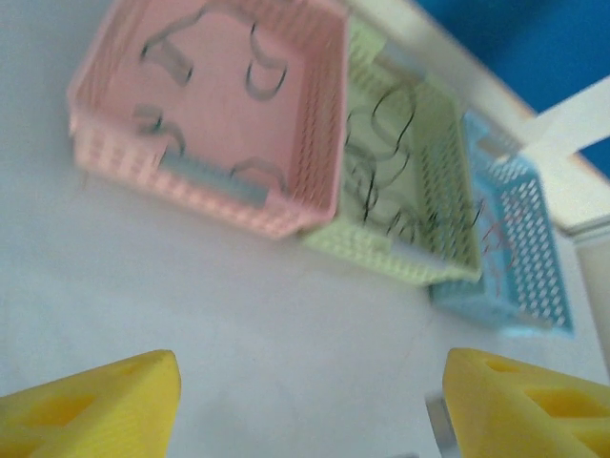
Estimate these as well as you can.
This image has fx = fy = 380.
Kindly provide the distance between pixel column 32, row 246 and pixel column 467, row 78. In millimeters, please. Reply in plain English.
Straight-line distance, pixel column 32, row 246 to pixel column 467, row 78: 574 mm.
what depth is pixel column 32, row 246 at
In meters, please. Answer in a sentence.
The distance from the camera to pixel column 32, row 246 is 0.260 m.
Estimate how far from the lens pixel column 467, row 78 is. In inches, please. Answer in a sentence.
The range from the camera to pixel column 467, row 78 is 21.8 in.
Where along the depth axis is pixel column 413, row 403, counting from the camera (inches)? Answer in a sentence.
The depth of pixel column 413, row 403 is 16.1 in.
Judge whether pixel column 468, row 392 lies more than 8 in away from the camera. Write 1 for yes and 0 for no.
0
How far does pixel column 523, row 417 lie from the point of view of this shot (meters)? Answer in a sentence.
The z-distance from the camera to pixel column 523, row 417 is 0.061 m.
